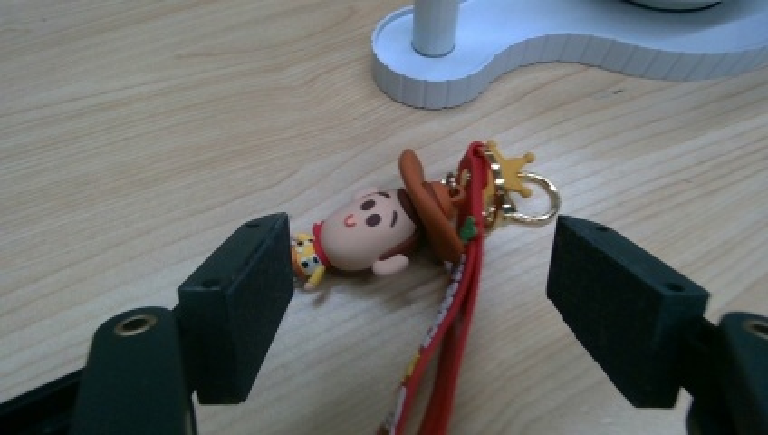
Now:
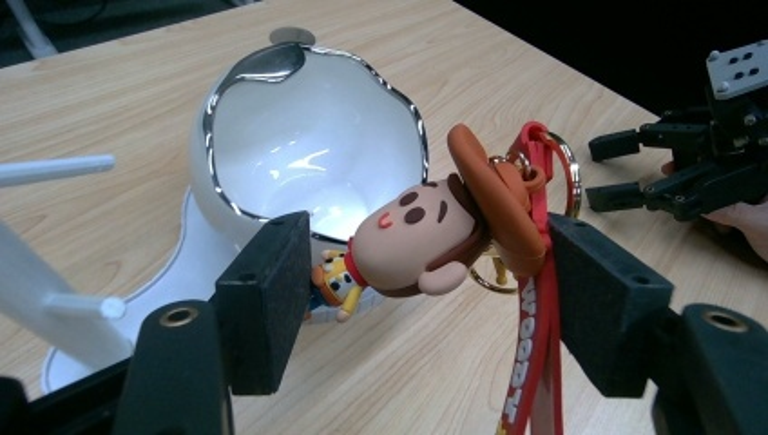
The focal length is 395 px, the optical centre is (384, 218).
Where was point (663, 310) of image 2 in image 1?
on the gripper
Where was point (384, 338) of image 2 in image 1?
[747, 110]
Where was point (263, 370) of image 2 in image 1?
on the gripper
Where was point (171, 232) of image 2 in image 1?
out of view
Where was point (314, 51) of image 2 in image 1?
out of view
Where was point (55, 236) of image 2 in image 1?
out of view
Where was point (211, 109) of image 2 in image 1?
out of view
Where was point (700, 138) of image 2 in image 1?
out of view
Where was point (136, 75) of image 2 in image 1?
out of view
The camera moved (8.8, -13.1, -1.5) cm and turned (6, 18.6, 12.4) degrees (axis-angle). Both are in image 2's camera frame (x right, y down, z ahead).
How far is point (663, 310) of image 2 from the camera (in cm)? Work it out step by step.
Same point in image 1: it moves with the camera, so can't triangulate
Estimated depth ≈ 6.6 cm
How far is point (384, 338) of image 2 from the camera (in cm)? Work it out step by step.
Same point in image 1: (747, 110)
Lens distortion: small
With the camera's turn undone = (747, 110) rotated by (-6, -18.6, -12.4) degrees = (535, 122)
Parallax in y = 122 − 338 = -216 px
Pixels from centre = 122 − 218 = -96 px
Depth = (focal length × move down − pixels from centre × move ahead) / parallax = (395 × (-13.1) − (-96) × (-1.5)) / (-216) = (-5174.5 − 144) / (-216) = -5318.5 / (-216) = 24.6 cm
